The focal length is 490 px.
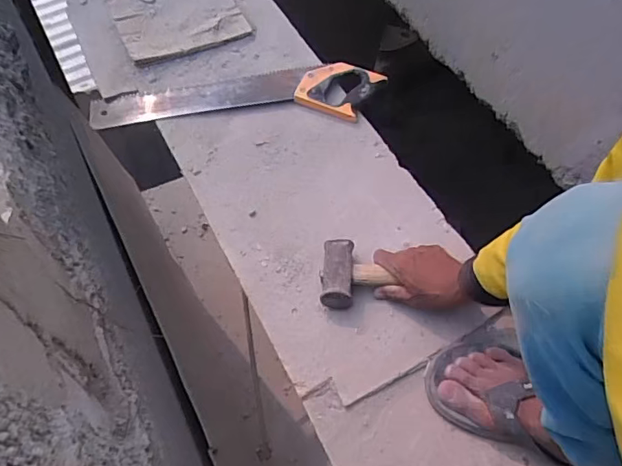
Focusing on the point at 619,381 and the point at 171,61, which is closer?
the point at 619,381

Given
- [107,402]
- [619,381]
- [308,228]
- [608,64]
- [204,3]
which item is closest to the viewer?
[619,381]

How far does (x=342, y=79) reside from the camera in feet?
2.85

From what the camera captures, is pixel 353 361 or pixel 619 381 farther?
pixel 353 361

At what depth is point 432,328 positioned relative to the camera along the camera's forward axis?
2.235 ft

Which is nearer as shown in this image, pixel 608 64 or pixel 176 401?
pixel 608 64

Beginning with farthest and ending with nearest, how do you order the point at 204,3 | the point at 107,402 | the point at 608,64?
the point at 204,3 > the point at 608,64 > the point at 107,402

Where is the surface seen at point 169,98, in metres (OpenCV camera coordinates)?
(-0.252, -0.244, 0.853)

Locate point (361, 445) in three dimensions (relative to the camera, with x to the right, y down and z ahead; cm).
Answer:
(6.3, 25.9, 62.9)

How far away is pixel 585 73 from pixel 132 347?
4.786ft

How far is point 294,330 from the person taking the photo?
0.68 meters

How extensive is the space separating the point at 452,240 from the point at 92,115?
0.65 meters

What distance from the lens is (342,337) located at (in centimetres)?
67.9

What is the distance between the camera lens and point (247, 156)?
807 mm

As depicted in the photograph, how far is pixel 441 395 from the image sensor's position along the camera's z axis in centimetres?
63.2

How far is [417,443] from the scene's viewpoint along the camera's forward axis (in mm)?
632

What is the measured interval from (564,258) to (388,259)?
388mm

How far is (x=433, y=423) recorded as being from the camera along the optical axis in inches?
25.26

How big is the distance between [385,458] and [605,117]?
29.11 inches

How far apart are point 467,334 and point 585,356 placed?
1.142ft

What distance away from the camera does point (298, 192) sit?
786mm

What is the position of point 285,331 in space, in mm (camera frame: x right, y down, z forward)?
(-34, 130, 681)

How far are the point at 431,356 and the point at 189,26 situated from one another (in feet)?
2.44
